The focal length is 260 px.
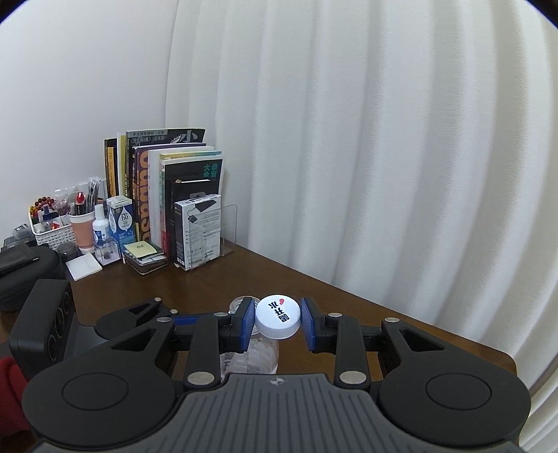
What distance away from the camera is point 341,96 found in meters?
0.448

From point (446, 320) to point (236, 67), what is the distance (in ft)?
2.546

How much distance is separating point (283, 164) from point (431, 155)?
321 millimetres

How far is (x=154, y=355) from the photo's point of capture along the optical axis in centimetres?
6.2

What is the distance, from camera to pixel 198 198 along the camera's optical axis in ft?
1.712

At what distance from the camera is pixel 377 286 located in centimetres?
51.2

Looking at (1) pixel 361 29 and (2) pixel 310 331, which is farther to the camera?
(1) pixel 361 29

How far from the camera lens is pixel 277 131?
55.3 cm

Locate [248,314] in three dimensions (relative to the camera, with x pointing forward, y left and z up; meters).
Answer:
(0.106, 0.011, -0.033)

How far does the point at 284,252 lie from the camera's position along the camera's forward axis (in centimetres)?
64.0

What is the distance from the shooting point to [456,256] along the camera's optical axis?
1.358ft

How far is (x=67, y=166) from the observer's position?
22.84 inches

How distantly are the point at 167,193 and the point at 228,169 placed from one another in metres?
0.197

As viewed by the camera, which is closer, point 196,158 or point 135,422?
point 135,422

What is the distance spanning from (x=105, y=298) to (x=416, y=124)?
670 mm

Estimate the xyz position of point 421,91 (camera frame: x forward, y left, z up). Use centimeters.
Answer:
(35.7, -26.5, 26.2)

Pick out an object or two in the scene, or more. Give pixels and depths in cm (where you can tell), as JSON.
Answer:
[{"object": "black case", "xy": [21, 272]}, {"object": "white cap", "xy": [278, 316], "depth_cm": 11.8}, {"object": "white box", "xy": [199, 233], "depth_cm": 53.3}]

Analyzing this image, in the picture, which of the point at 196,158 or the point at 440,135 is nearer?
the point at 440,135
